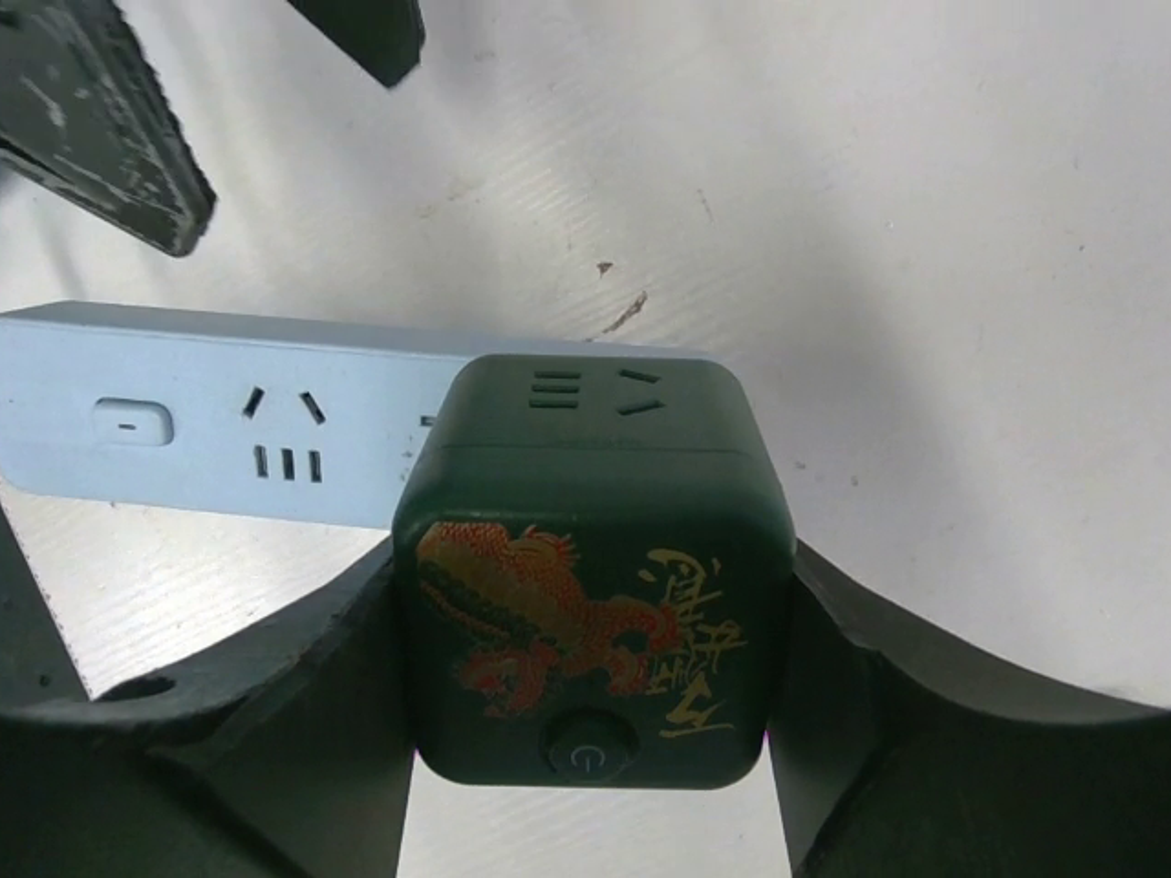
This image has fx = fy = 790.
Tell me how far into the scene the dark green socket cube sits, measured from the camera.
about 10.2cm

is the dark green socket cube thinner than 9cm across
yes

